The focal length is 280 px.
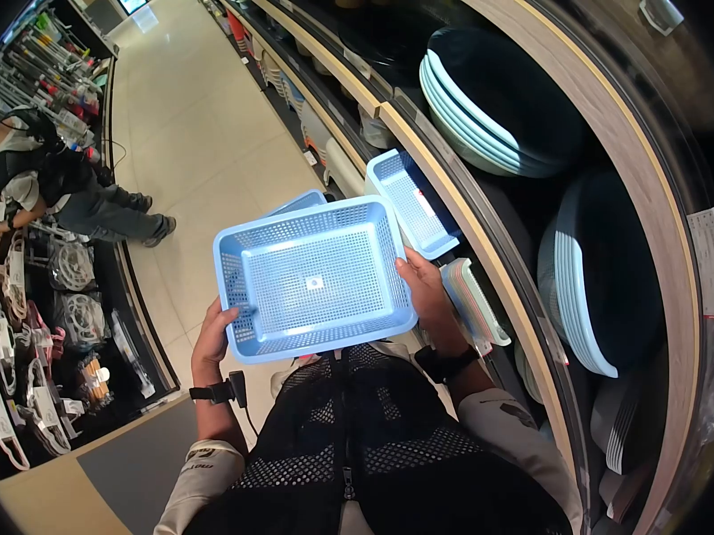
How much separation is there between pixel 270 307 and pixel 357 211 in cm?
24.2

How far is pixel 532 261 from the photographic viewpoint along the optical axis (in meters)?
0.37

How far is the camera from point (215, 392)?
0.40 metres

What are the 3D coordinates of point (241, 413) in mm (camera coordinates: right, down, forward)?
(-219, 282, 440)

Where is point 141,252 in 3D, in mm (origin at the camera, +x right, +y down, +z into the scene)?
(-1488, -104, 1476)

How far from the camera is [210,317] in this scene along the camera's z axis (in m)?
0.43

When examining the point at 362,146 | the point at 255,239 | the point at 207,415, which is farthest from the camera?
the point at 362,146

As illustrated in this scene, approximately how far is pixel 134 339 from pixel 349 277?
1609mm

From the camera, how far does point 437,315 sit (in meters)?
0.40

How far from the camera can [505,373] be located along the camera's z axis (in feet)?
2.25

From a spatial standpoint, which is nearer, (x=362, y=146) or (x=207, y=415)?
(x=207, y=415)

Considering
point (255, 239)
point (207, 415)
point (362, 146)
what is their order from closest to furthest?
point (207, 415) → point (255, 239) → point (362, 146)

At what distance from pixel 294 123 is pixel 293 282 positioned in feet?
4.50

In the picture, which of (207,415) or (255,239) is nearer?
(207,415)

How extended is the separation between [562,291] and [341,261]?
38.1 centimetres

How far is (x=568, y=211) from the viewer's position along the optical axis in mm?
265

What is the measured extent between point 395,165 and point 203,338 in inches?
20.65

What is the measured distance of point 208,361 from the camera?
41.5 cm

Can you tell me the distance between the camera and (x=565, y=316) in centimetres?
26.4

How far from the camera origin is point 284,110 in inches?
58.43

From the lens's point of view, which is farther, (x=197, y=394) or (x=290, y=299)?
(x=290, y=299)

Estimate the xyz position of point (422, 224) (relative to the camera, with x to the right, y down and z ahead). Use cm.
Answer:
(14.6, -9.5, 59.3)

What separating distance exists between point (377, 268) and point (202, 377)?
0.38 m
